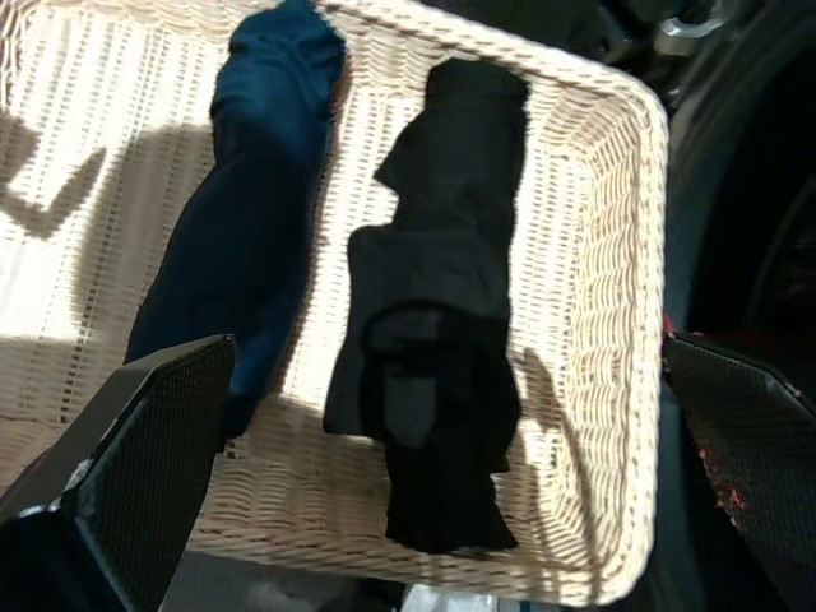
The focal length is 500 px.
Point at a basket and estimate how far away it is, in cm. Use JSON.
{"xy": [109, 79], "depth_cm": 33.2}
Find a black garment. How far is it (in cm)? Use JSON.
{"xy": [417, 321], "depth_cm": 29.6}
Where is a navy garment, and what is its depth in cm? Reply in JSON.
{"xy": [231, 277], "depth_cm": 28.5}
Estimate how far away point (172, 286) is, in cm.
28.2
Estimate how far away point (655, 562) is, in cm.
27.7
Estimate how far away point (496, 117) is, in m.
0.309
